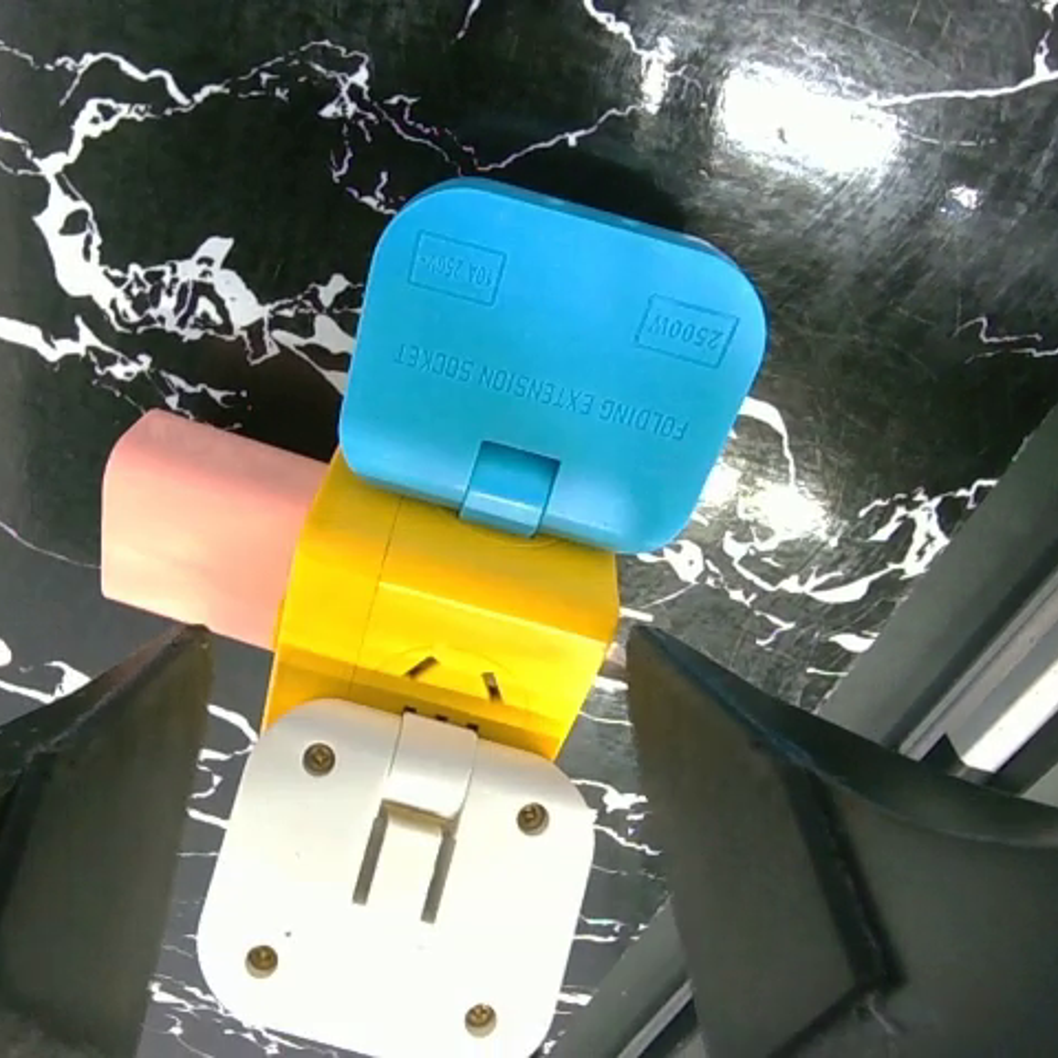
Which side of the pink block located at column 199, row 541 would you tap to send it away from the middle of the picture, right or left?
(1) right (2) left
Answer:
1
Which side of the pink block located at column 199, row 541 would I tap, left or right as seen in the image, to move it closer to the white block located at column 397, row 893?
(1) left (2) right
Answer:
1
